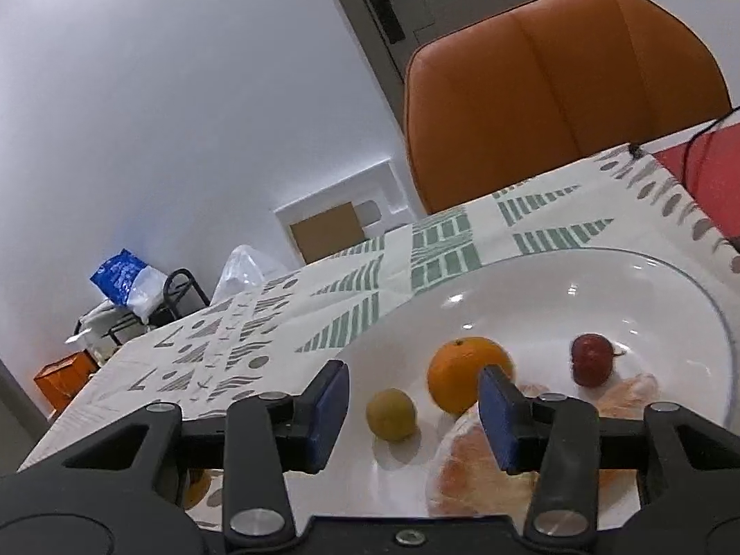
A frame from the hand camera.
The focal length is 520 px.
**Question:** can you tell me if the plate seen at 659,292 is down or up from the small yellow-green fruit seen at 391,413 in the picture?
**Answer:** up

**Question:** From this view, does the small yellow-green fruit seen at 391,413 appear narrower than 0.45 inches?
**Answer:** no

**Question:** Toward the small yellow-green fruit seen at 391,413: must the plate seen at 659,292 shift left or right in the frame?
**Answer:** left

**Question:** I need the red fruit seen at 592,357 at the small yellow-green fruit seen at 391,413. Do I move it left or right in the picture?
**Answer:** left

